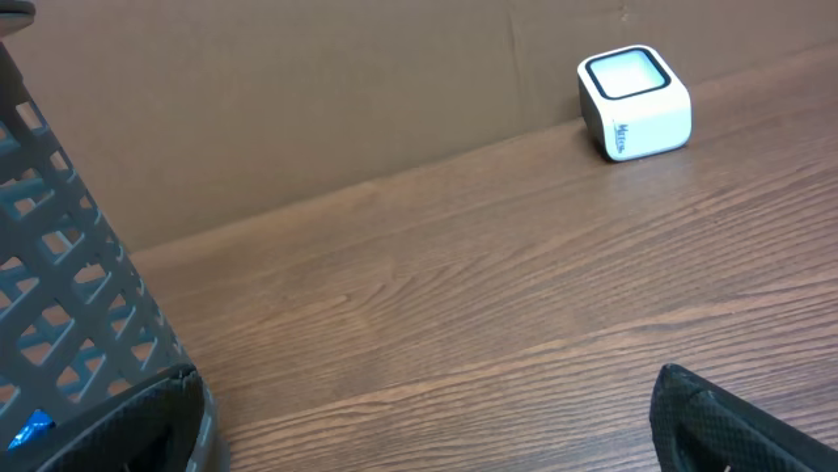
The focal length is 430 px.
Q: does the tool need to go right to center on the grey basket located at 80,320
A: No
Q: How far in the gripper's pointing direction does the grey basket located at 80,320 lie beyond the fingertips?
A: 8.1 cm
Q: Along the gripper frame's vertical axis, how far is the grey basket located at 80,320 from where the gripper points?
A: Down by 4.4 cm
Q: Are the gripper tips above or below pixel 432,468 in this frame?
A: Above
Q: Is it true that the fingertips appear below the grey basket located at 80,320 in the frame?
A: Yes
